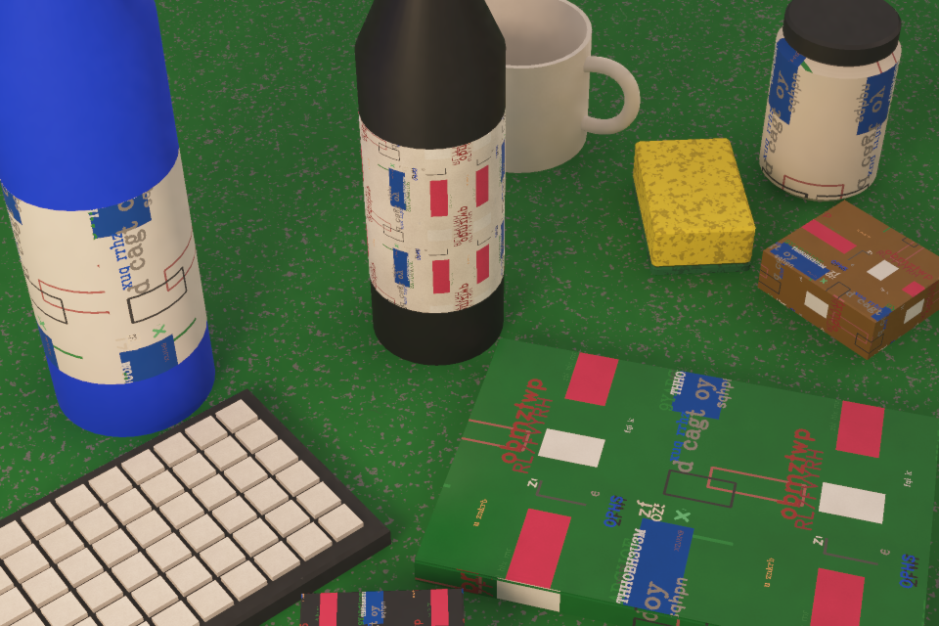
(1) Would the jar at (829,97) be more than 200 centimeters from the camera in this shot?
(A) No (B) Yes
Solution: (A) No
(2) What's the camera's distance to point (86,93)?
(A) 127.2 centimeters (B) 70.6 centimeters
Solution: (B) 70.6 centimeters
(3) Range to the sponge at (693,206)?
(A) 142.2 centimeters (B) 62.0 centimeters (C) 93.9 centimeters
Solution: (C) 93.9 centimeters
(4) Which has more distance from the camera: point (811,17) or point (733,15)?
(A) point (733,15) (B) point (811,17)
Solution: (A) point (733,15)
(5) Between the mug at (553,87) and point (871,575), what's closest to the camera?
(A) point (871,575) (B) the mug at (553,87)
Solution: (A) point (871,575)
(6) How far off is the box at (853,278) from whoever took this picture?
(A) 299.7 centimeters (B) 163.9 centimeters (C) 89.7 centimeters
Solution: (C) 89.7 centimeters
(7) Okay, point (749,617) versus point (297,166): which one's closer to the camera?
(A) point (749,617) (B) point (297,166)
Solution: (A) point (749,617)
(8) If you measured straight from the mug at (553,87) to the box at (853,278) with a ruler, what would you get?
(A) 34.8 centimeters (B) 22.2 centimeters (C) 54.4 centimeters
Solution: (B) 22.2 centimeters
